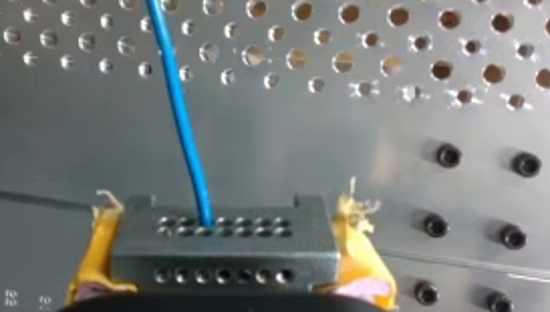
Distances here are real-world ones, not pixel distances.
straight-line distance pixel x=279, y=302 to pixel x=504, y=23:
0.210 meters.
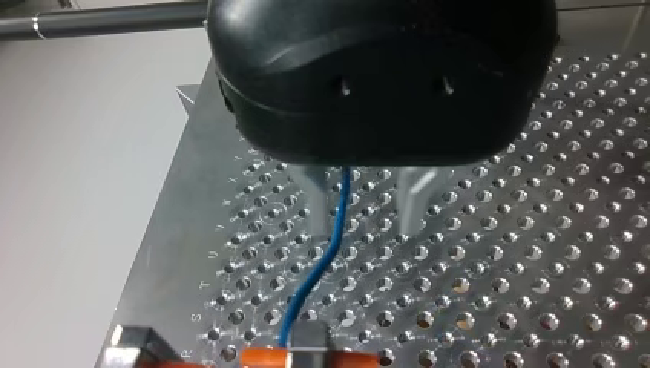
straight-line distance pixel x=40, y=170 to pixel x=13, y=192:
0.092 meters.
